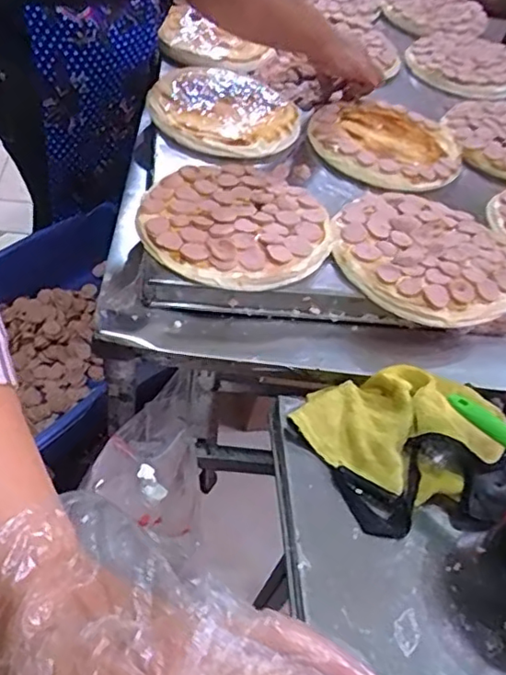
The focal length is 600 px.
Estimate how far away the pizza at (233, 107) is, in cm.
76.5
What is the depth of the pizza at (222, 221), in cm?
61.5
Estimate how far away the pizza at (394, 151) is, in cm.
77.8
